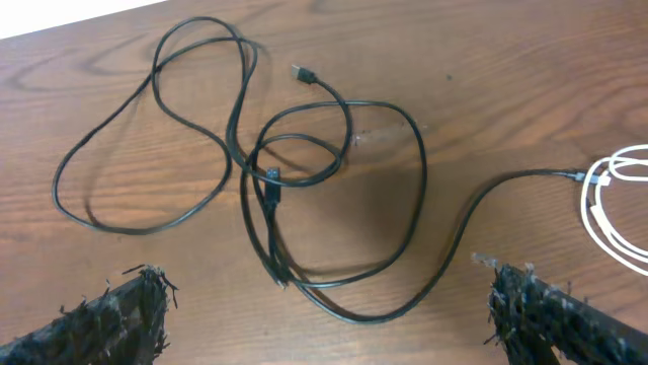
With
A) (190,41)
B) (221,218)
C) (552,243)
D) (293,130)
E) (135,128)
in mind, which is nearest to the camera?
(552,243)

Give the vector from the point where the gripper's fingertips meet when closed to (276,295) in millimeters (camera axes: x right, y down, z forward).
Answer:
(-40, 69, 203)

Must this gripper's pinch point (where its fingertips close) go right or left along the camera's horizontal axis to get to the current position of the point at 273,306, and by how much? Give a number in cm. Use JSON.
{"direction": "left", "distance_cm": 4.2}

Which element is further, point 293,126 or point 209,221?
point 293,126

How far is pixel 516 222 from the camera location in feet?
0.968

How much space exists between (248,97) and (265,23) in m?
0.123

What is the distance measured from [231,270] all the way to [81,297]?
0.155 m

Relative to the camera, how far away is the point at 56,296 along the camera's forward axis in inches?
12.84

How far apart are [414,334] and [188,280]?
0.212 metres

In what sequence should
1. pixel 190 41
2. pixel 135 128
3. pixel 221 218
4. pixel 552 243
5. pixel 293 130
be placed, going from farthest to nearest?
pixel 190 41 > pixel 135 128 > pixel 293 130 > pixel 221 218 > pixel 552 243

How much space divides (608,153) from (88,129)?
0.576m

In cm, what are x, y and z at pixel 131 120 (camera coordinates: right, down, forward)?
(-23.7, -7.6, 40.7)

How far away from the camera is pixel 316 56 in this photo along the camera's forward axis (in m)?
0.407

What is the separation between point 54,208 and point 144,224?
0.392 ft

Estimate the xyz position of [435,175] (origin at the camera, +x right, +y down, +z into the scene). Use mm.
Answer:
(113, -5, 324)

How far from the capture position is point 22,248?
1.159ft

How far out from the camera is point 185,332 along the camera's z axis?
29.6 cm

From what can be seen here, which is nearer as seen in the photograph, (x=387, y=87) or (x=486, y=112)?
(x=486, y=112)

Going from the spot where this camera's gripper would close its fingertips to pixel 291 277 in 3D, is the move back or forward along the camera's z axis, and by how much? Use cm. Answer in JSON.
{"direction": "forward", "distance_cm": 20.6}

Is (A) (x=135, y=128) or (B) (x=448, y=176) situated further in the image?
(A) (x=135, y=128)

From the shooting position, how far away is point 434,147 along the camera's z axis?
0.336 metres

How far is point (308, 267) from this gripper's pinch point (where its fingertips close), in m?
0.215

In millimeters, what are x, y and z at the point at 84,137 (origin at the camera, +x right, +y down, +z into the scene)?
(-294, -54, 405)

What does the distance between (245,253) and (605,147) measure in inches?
14.21

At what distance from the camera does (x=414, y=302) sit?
0.915ft

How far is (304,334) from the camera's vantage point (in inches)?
11.10

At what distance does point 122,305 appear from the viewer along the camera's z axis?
78 mm
